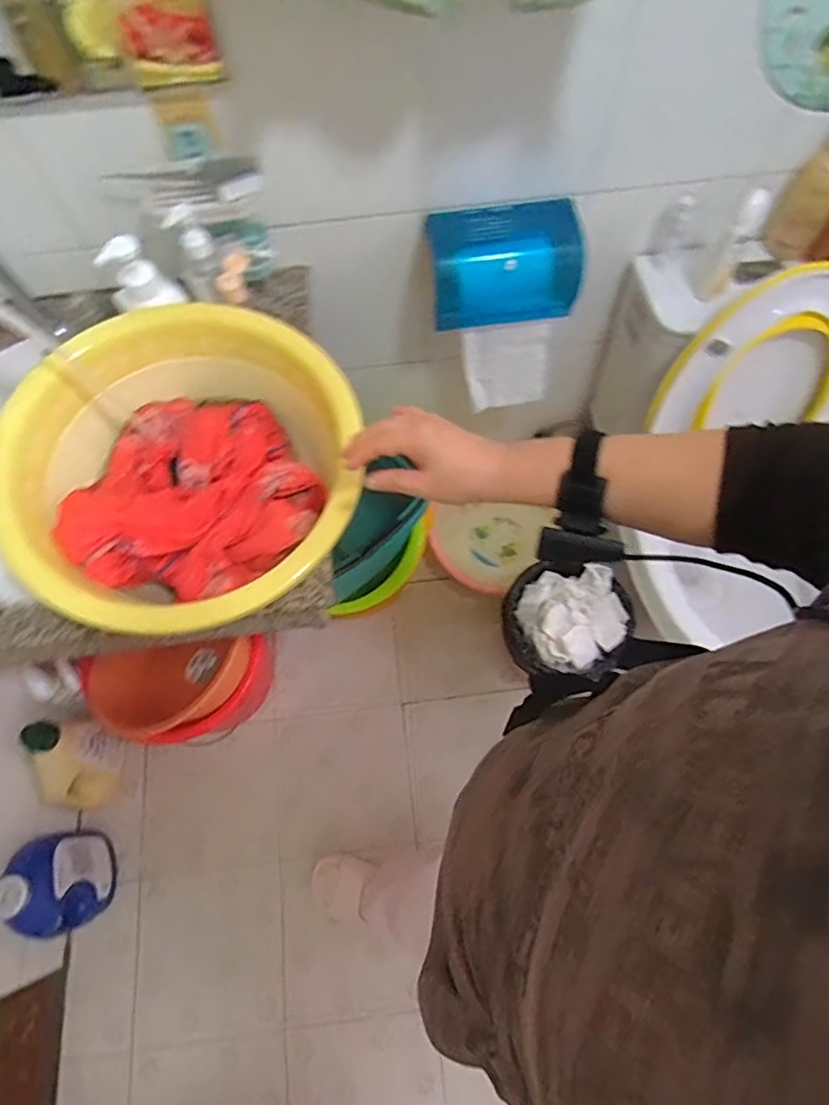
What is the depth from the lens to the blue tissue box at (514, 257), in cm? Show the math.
Edges: (432, 271), (584, 252)
Actual size parallel to the image plane ~ 24.2 cm
Size in the image = sqrt((584 - 432)**2 + (271 - 252)**2) = 153 px
Focal length ~ 590 px
Distance = focal length * actual size / size in the image = 590 * 24.2 / 153 = 93.3 cm
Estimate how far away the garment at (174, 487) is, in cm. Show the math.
Edges: (61, 502), (325, 502)
Actual size parallel to the image plane ~ 31.3 cm
Size in the image = 325 - 61 = 264 px
Distance = focal length * actual size / size in the image = 590 * 31.3 / 264 = 70.0 cm
